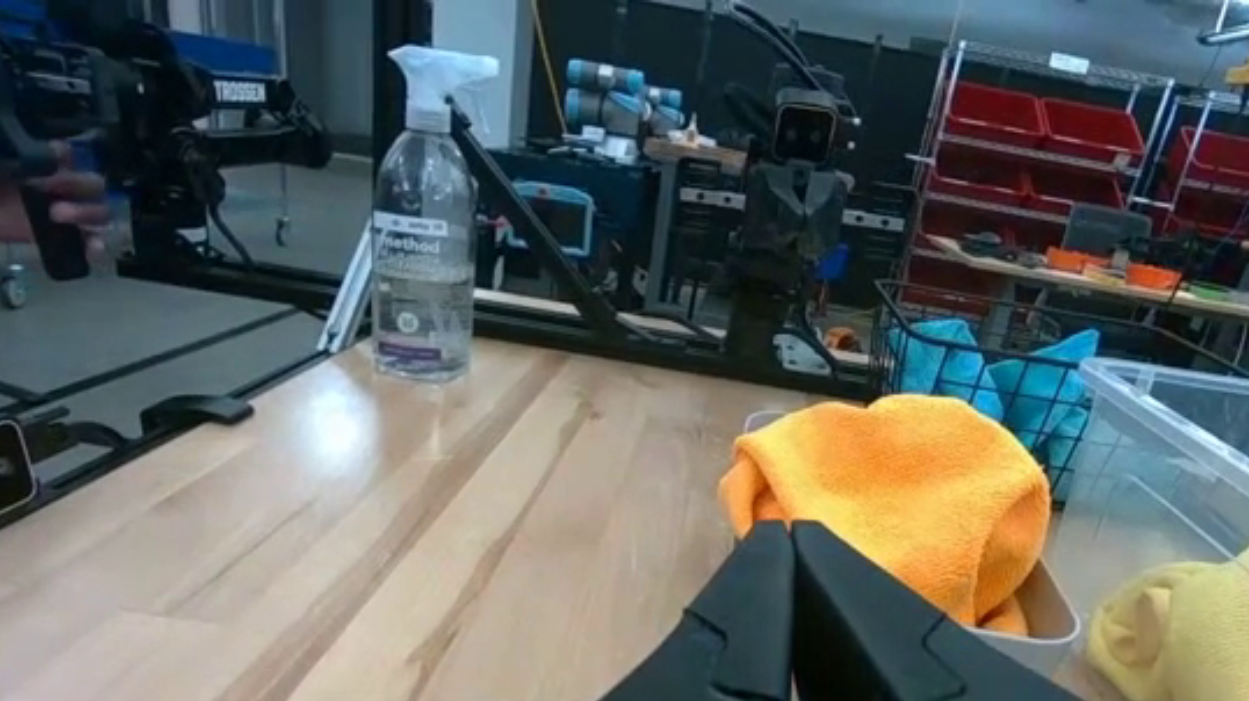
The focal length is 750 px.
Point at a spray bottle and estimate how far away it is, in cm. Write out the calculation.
Pixel: (426, 186)
Edge pixels: (412, 376), (444, 51)
Size in the image = sqrt((444 - 412)**2 + (376 - 51)**2) = 327 px
True size ~ 25.2 cm
Distance = focal length * true size / size in the image = 750 * 25.2 / 327 = 57.8 cm
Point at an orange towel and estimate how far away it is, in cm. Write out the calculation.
Pixel: (906, 472)
Edge pixels: (759, 430), (1041, 544)
Size in the image = sqrt((1041 - 759)**2 + (544 - 430)**2) = 304 px
True size ~ 13.3 cm
Distance = focal length * true size / size in the image = 750 * 13.3 / 304 = 32.8 cm
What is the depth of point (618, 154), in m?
2.64
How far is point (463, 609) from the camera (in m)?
0.36
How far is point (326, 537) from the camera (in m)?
0.40
